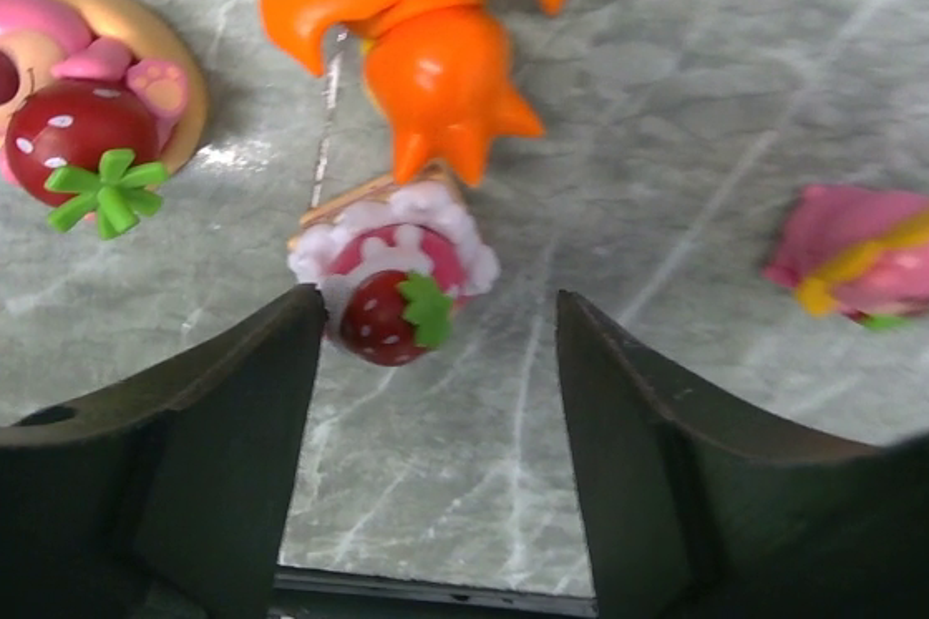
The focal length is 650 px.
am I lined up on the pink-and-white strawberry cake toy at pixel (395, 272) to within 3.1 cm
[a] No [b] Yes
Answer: b
